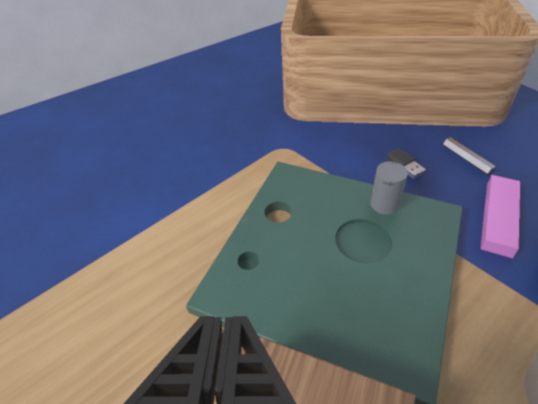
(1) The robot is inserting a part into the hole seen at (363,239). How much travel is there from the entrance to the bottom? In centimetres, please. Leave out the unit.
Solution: 0.4
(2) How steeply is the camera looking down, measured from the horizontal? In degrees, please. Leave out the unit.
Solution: 47
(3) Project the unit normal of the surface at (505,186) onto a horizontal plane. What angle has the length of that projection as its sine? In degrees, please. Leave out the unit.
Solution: 0
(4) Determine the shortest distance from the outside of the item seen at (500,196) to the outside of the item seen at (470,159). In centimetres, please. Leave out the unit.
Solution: 0.8
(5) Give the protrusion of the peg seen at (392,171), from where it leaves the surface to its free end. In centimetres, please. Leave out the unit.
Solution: 3.1
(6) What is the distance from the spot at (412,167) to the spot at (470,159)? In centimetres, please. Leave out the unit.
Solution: 4.9
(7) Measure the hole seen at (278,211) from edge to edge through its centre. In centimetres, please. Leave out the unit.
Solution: 2.0
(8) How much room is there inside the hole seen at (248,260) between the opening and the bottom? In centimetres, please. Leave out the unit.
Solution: 0.7
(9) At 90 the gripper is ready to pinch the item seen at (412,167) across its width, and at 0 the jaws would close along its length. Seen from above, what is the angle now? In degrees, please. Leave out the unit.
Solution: 59
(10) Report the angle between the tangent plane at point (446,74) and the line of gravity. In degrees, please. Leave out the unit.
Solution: 0
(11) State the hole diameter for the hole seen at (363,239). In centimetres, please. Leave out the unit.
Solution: 3.6
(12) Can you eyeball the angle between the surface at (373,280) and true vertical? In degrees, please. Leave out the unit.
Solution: 90
